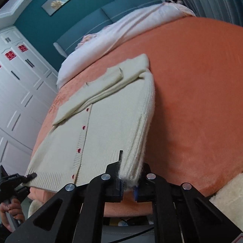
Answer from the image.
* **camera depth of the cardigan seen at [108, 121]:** 28.9 cm.
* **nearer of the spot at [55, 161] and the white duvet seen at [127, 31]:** The spot at [55, 161].
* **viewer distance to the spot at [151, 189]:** 7.1 cm.
